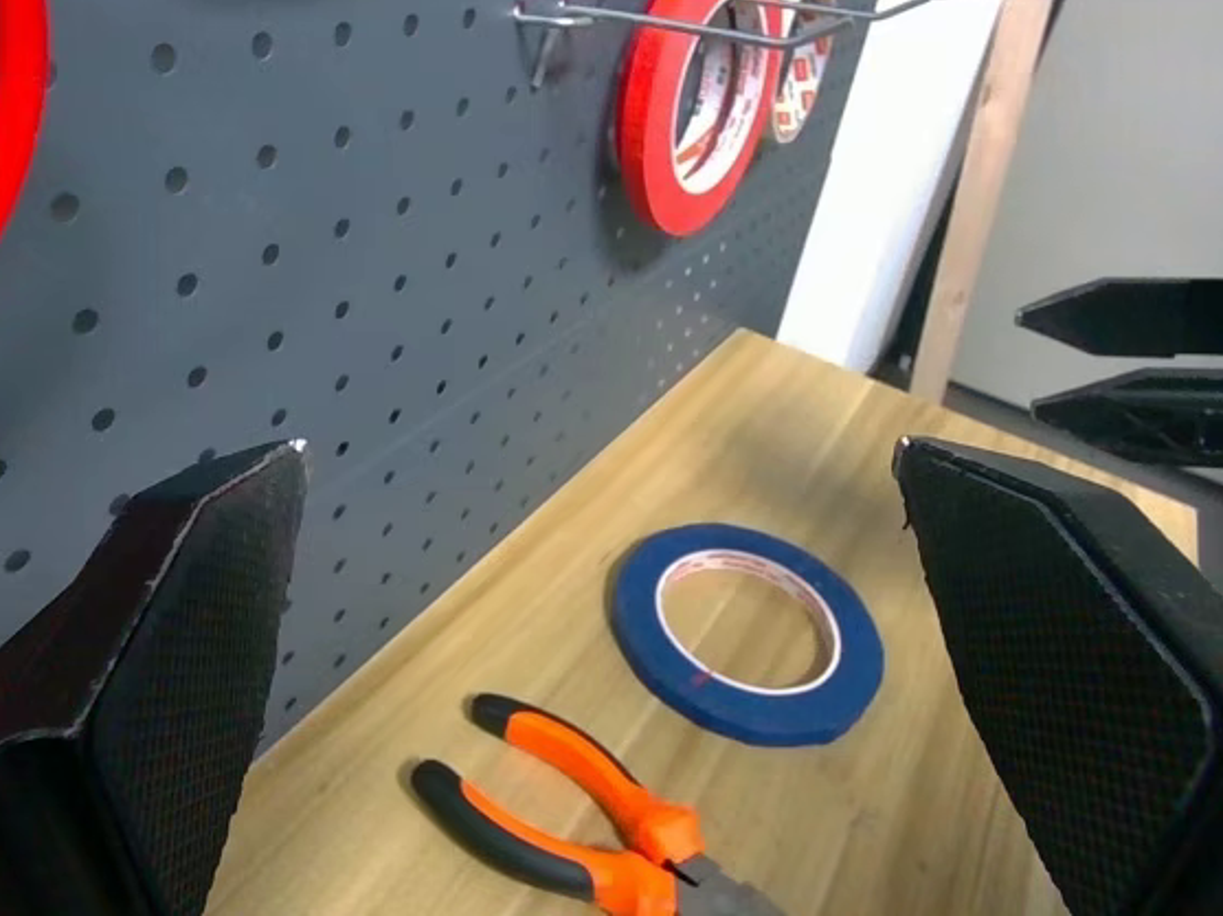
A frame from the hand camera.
**Could you tell me the width of the tape at (811, 712), in mm? Just the number.**
113

**Give an estimate of the distance between the tape at (811, 712) and the pliers at (664, 873). In mm, please. Just the number.**
98

